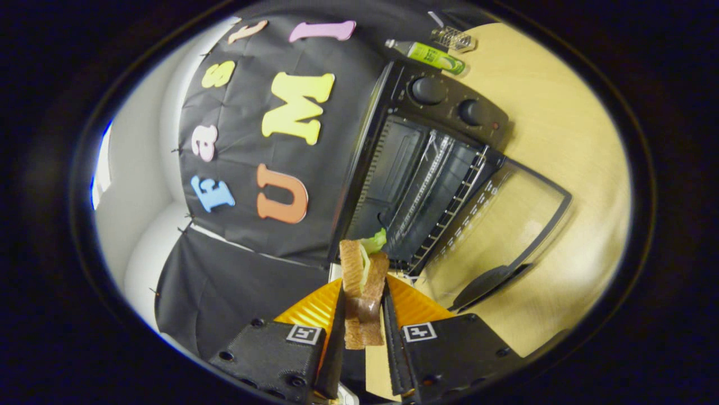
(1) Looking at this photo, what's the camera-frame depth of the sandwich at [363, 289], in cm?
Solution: around 11.2 cm
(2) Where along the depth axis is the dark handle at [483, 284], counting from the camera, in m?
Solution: around 0.161 m
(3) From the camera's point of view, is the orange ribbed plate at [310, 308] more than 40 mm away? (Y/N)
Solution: Y
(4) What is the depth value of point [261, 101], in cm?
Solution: around 58.5 cm
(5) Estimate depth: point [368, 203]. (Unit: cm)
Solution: around 45.2 cm
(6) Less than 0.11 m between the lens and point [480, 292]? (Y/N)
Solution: N
